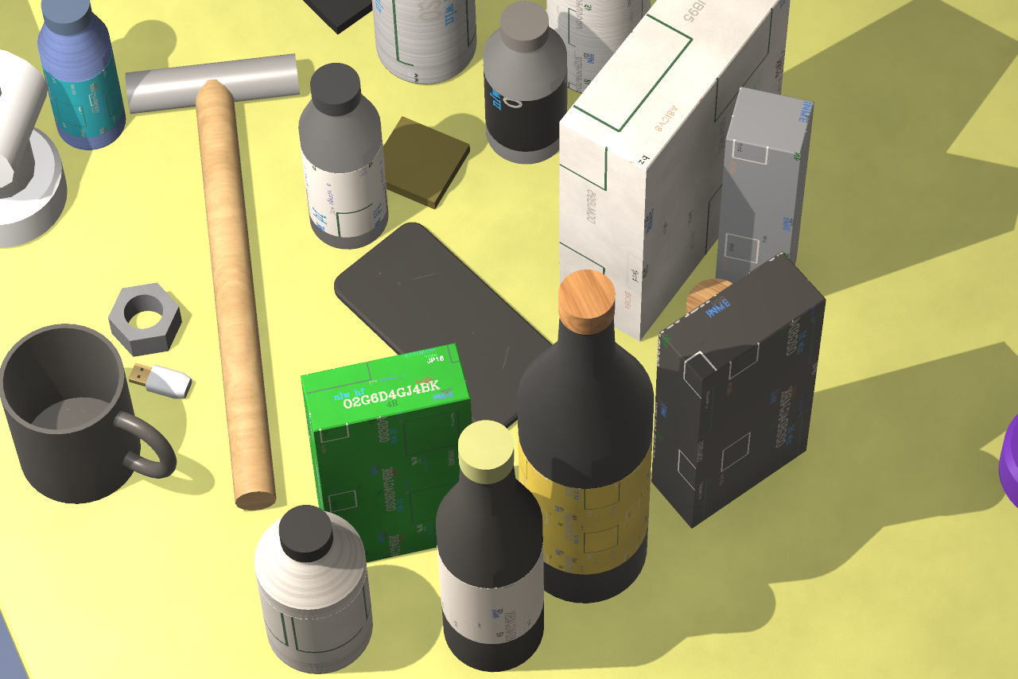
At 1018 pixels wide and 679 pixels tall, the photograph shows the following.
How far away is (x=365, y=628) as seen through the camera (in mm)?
2011

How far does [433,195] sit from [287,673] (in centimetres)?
33.7

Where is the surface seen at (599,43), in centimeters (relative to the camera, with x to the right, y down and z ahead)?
(5.7, -18.7, 216.5)

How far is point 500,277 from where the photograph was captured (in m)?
2.156

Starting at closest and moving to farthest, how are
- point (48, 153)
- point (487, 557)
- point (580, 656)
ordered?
point (487, 557) < point (580, 656) < point (48, 153)

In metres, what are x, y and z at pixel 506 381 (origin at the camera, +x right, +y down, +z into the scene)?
(-0.002, 0.026, 2.109)

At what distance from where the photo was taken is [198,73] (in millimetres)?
2203

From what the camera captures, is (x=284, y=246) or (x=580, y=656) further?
(x=284, y=246)

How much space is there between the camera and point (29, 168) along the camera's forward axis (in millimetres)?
2144

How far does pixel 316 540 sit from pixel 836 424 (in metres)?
0.361

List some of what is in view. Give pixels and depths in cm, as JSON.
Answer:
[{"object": "bottle", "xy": [525, 85], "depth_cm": 212.1}]

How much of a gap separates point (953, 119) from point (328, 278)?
417 millimetres

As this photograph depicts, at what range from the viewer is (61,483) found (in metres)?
2.058

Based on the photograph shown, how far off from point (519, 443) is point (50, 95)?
0.438 metres

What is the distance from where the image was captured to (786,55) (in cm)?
223.5

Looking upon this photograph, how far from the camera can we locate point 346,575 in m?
1.947

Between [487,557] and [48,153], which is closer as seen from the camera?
[487,557]

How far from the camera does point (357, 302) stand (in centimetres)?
213.8
